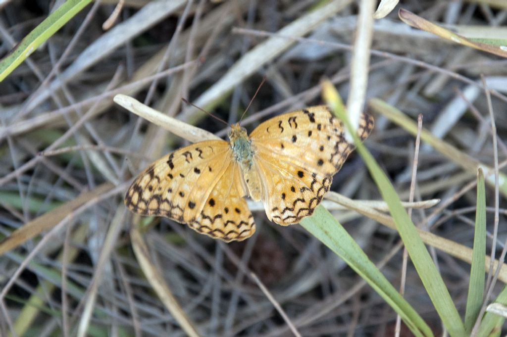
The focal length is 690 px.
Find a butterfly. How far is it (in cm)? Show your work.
Position in the image: (248, 170)
Endpoints: (130, 209), (372, 127)
Apparent span = sqrt((372 - 130)^2 + (209 - 127)^2) = 256 px
Actual span: about 6.1 cm
Depth = focal length * actual span / apparent span = 690 * 6.1 / 256 = 16.4 cm
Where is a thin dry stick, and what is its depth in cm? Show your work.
Position in the image: (497, 187)
Endpoints: (482, 77), (484, 304)
Apparent span = sqrt((484 - 482)^2 + (304 - 77)^2) = 227 px
Actual span: about 4.8 cm
Depth = focal length * actual span / apparent span = 690 * 4.8 / 227 = 14.6 cm
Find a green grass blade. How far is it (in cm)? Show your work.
Position in the image: (477, 259)
Endpoints: (469, 332), (481, 170)
Apparent span = sqrt((481 - 469)^2 + (332 - 170)^2) = 162 px
Actual span: about 3.4 cm
Depth = focal length * actual span / apparent span = 690 * 3.4 / 162 = 14.5 cm
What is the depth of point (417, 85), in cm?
21.5
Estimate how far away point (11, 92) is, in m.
0.208
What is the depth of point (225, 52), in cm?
21.3
